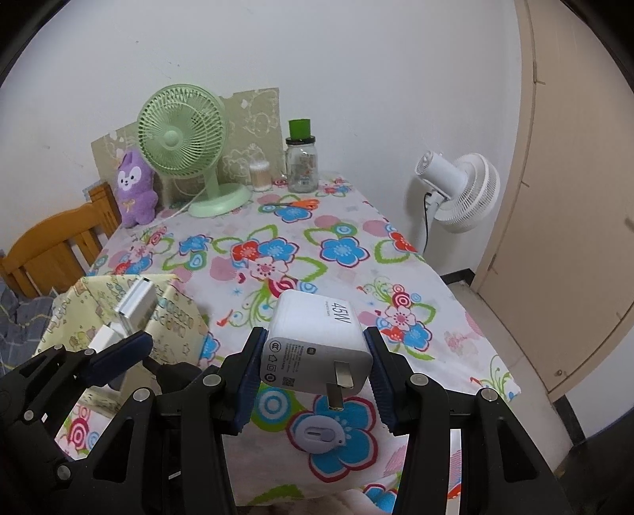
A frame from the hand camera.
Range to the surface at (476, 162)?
58.1 cm
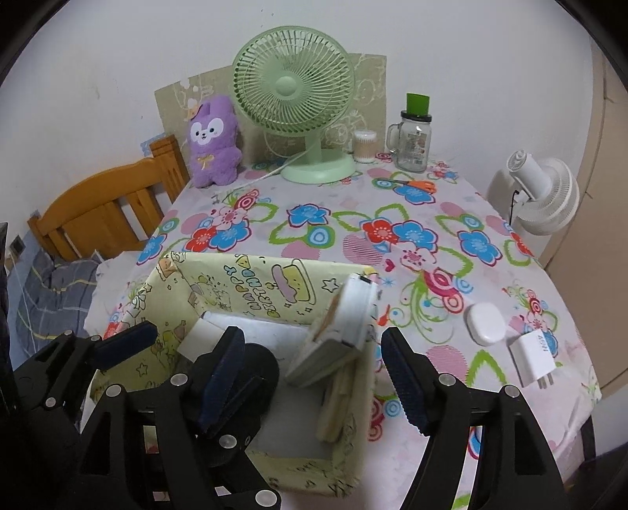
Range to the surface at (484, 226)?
34.8 cm
